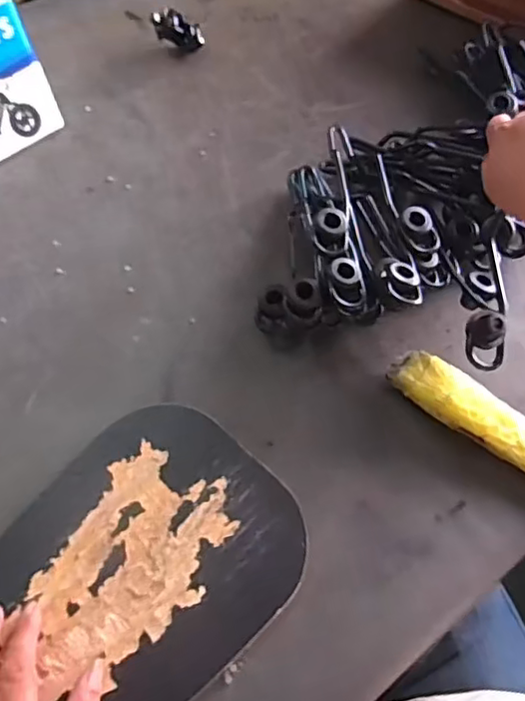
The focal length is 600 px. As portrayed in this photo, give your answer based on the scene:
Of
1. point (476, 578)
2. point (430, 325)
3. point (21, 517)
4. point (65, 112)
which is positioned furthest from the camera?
point (65, 112)

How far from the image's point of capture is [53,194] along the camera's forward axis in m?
0.694

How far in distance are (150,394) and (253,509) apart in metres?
0.147

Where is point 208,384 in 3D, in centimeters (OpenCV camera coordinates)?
(-4.8, 3.1, 57.6)

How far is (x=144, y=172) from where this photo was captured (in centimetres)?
70.7

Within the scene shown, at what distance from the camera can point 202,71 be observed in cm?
77.8

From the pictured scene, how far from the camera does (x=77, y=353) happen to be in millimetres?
606

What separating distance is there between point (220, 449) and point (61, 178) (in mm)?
379

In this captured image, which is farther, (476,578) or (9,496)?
(9,496)

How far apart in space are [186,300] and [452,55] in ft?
1.615

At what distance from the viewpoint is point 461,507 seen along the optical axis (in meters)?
0.504

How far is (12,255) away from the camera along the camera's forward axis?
2.161 feet

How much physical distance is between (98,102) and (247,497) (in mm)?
527

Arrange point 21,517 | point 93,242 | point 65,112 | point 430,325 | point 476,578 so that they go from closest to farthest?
point 476,578
point 21,517
point 430,325
point 93,242
point 65,112

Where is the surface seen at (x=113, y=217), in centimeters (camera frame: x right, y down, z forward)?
(-16.0, -14.8, 67.7)

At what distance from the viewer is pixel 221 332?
23.80 inches

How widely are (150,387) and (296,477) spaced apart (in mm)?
163

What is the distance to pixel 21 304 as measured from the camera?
0.635m

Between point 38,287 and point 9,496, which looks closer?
point 9,496

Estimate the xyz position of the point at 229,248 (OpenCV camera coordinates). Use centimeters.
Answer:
(-3.3, -11.1, 64.9)

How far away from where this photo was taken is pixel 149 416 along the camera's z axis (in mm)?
562

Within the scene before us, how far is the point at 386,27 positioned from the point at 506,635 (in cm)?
75.9

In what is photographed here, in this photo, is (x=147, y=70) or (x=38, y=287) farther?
(x=147, y=70)
